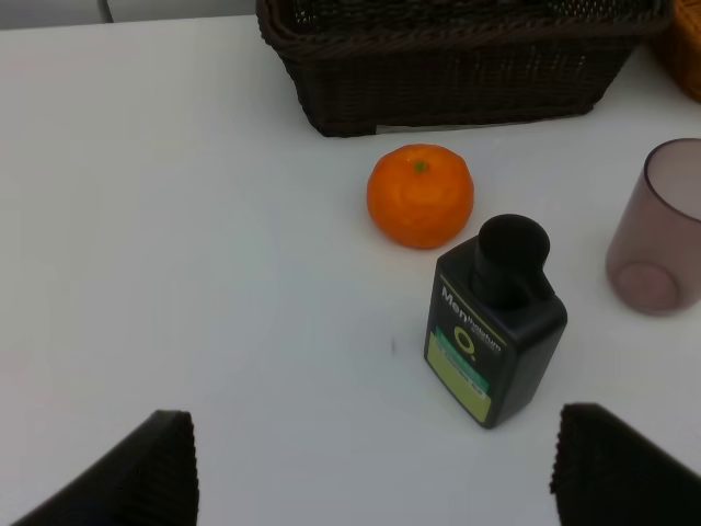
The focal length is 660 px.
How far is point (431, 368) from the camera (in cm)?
41.1
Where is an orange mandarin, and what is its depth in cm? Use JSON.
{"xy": [418, 196], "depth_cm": 43.6}
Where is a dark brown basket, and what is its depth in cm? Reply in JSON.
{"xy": [460, 66], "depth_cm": 48.4}
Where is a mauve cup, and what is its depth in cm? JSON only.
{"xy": [657, 229], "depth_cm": 37.5}
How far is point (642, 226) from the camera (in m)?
0.386
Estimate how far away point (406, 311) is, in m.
0.436
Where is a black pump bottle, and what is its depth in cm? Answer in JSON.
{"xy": [493, 318], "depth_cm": 31.7}
